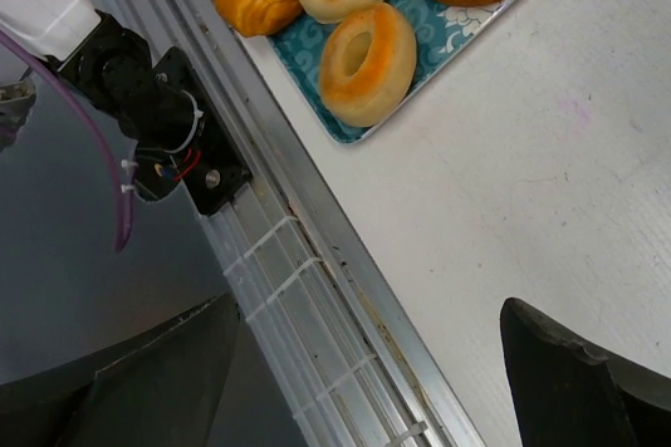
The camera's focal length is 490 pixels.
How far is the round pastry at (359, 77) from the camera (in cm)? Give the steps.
Actual span ≈ 9.0 cm
Endpoints: (334, 115), (401, 14)
Span in pixels = sqrt((401 - 334)^2 + (115 - 14)^2) = 121 px
Depth = focal length * actual span / span in pixels = 490 * 9.0 / 121 = 36.4 cm
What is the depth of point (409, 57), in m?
0.366
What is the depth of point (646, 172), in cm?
31.9
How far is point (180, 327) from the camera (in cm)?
11.3
